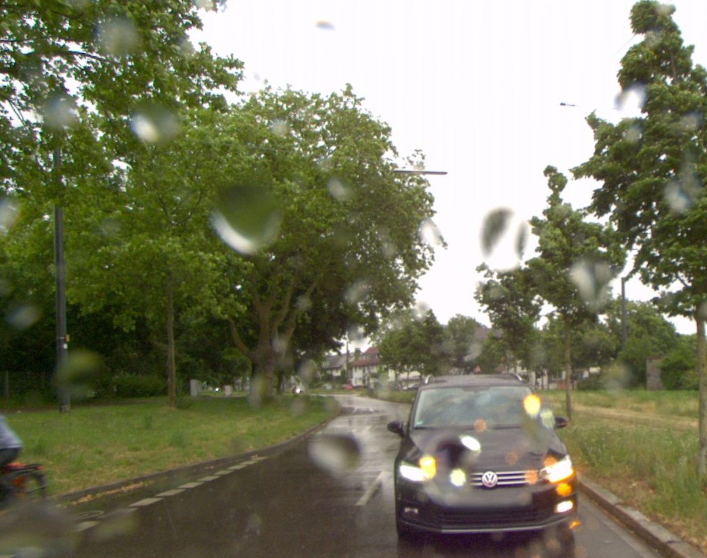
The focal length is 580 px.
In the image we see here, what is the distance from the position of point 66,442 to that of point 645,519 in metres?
12.6

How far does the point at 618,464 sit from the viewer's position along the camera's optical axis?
826cm

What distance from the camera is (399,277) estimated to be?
34.5 metres

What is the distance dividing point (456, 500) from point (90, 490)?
6987 millimetres

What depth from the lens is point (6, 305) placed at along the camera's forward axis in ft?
87.4

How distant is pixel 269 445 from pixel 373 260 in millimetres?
14298

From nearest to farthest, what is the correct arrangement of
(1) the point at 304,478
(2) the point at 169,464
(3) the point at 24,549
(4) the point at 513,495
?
(4) the point at 513,495 < (3) the point at 24,549 < (1) the point at 304,478 < (2) the point at 169,464

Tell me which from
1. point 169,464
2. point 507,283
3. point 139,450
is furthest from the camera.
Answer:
point 507,283

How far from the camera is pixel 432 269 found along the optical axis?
114 ft

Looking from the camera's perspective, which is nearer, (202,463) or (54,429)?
(202,463)

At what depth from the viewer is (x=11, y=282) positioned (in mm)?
27006

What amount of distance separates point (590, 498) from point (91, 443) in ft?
36.7

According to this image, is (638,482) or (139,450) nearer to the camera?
(638,482)

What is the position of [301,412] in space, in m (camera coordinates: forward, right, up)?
(27.47, -2.21, -6.25)

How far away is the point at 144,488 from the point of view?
33.0ft

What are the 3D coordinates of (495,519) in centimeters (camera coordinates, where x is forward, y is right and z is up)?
(458, 121, -202)

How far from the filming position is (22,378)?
2794cm

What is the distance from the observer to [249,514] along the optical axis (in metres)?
7.73

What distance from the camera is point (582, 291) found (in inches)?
522

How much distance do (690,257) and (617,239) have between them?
54.5 inches

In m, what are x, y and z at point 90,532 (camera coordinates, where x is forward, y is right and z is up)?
(7.33, -3.10, -3.08)

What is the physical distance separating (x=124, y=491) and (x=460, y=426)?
18.6 ft

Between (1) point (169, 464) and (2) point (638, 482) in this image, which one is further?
(1) point (169, 464)
